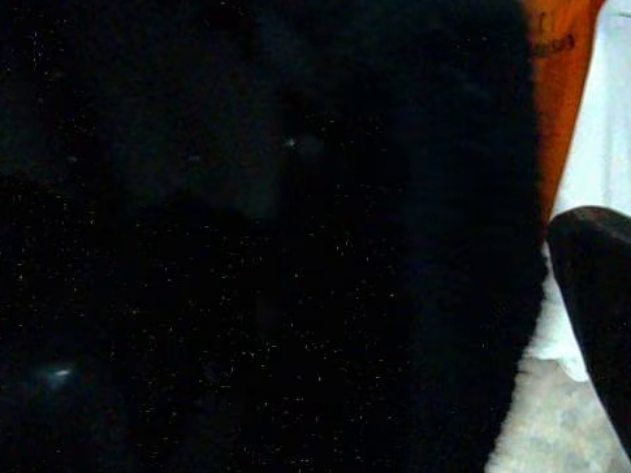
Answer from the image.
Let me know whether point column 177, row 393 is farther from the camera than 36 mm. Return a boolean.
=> True
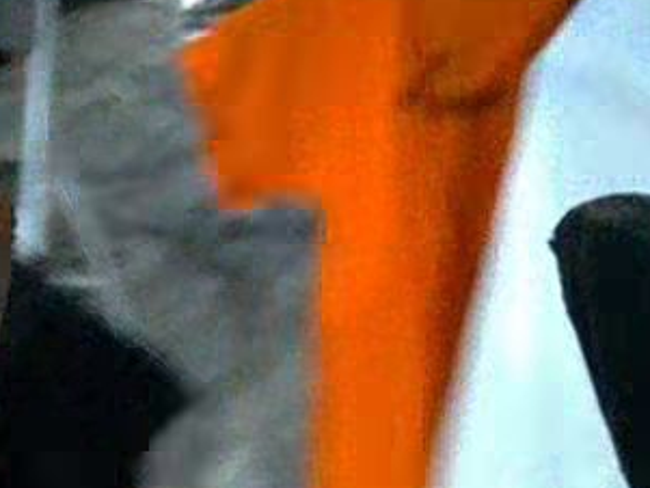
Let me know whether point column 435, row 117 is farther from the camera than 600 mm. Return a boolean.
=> True
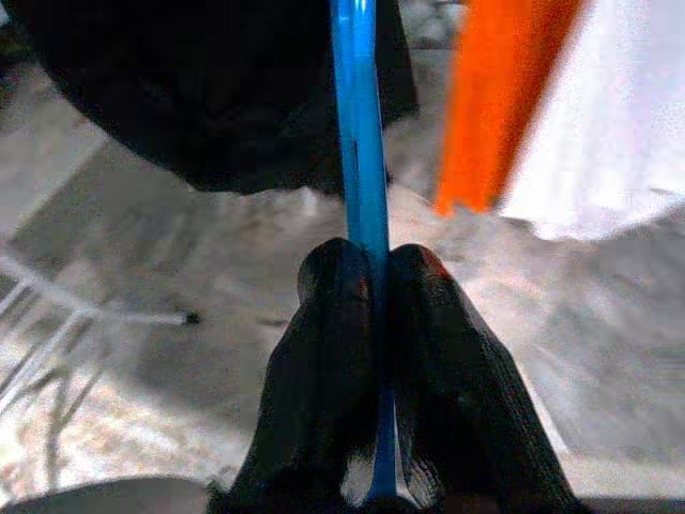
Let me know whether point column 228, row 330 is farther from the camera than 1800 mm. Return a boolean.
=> False
